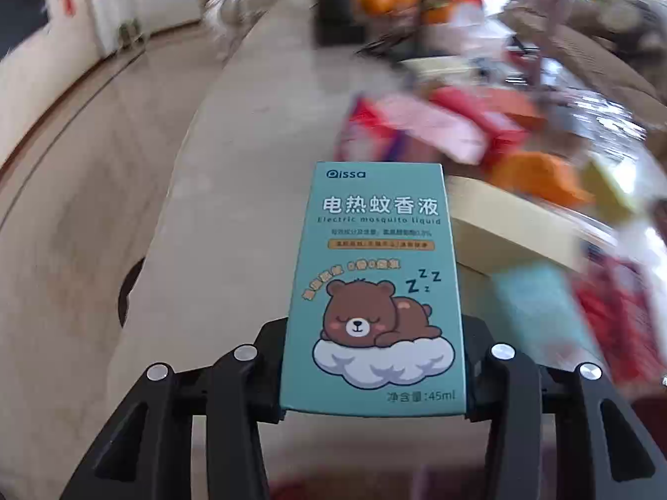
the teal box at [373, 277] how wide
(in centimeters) The width across the teal box at [373, 277] works out to 4.6 centimeters.
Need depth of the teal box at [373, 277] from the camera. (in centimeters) The camera sees the teal box at [373, 277] at a depth of 8.4 centimeters.
